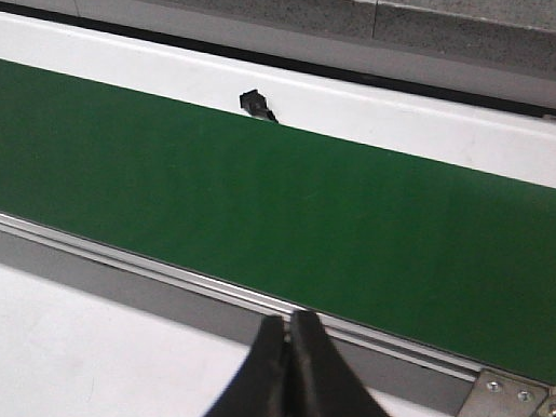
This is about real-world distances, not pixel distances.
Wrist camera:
est. distance the spot at pixel (64,414) to the spot at pixel (334,309) = 183 mm
depth reading for the spot at pixel (24,300) = 395 mm
3D dist the spot at pixel (297,376) to the spot at pixel (42,108) = 409 mm
